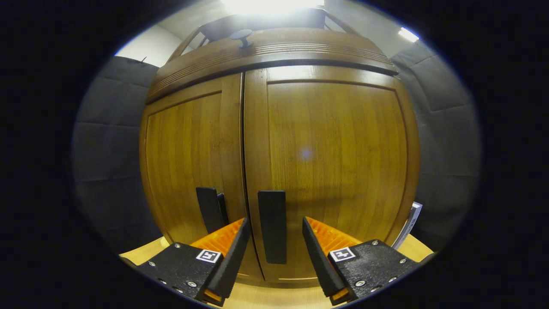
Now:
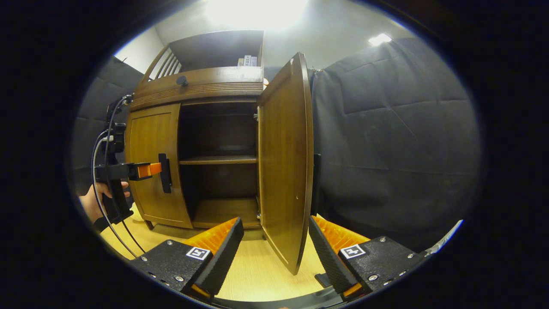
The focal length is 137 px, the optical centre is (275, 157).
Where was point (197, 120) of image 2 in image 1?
hidden
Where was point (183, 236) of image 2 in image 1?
hidden
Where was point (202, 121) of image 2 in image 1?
hidden
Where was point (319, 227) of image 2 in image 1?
on the gripper
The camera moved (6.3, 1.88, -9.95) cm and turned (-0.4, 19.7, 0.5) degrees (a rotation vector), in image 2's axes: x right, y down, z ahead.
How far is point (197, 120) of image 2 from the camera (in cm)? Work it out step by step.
Same point in image 1: hidden, so can't triangulate
Depth by eye ≈ 64.9 cm
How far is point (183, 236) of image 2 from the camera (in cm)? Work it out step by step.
Same point in image 1: hidden, so can't triangulate
Depth by eye ≈ 38.6 cm
